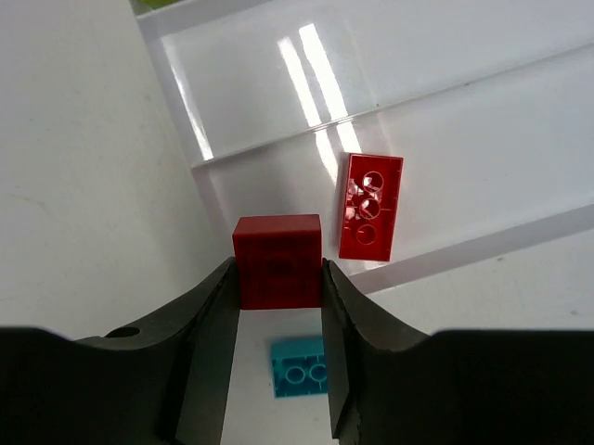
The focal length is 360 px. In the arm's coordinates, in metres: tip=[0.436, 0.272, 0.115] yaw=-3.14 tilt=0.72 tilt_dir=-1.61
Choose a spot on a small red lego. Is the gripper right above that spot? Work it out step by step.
Small red lego: pixel (277, 247)
Spot straight below the gripper: (281, 268)
Gap right in the image ≈ -0.002 m
Gap up in the image ≈ 0.011 m
Image right, in the arm's axes = (cos(yaw), sin(yaw)) = (cos(-3.14), sin(-3.14)) = (-1.000, -0.002)
Image up, in the arm's axes = (-sin(yaw), cos(yaw)) = (0.002, -1.000)
Move = gap right × image right + gap up × image up = -0.002 × (-1.000, -0.002) + 0.011 × (0.002, -1.000) = (0.002, -0.011) m
Goal = tip + move = (0.436, 0.272) + (0.002, -0.011) = (0.438, 0.261) m
Distance to move = √(0.002² + (-0.011)²) = 0.011 m
Lined up (within 0.02 m)? 0.011 < 0.02, so yes
